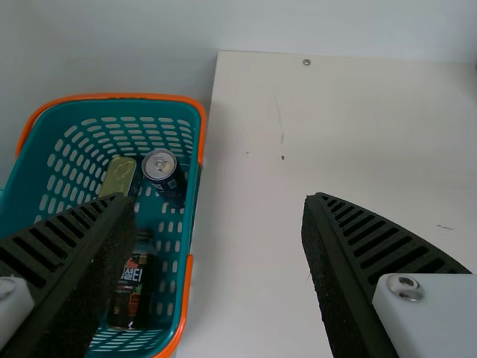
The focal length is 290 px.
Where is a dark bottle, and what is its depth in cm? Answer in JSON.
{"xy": [128, 312], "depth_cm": 45.2}
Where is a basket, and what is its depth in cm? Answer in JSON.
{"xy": [78, 132], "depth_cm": 51.8}
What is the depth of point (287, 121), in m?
0.498
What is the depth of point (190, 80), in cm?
64.7
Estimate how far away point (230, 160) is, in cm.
47.2
